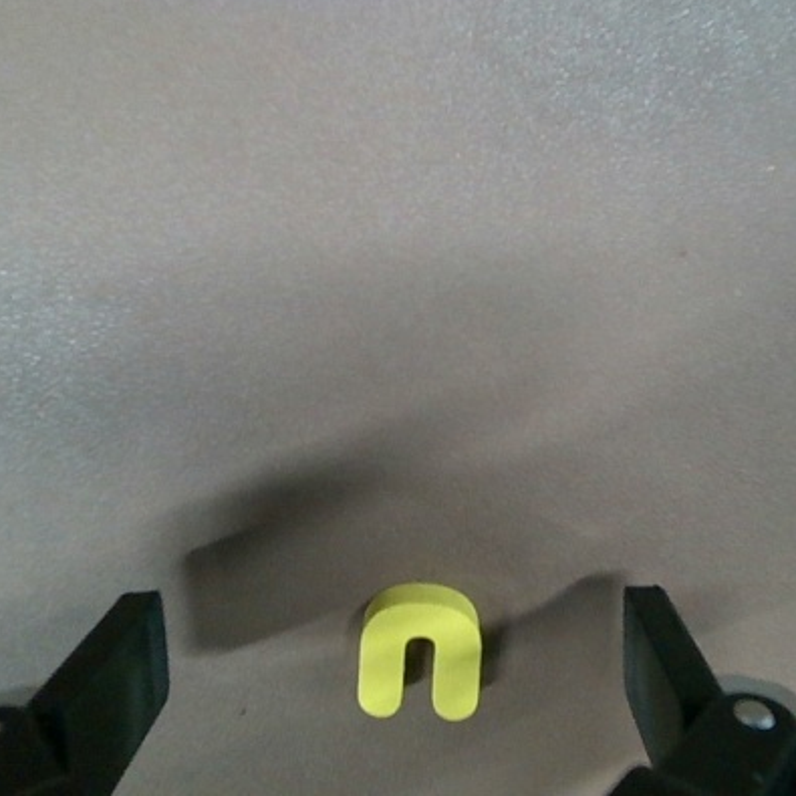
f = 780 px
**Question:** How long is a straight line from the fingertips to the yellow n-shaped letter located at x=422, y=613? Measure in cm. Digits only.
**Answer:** 2

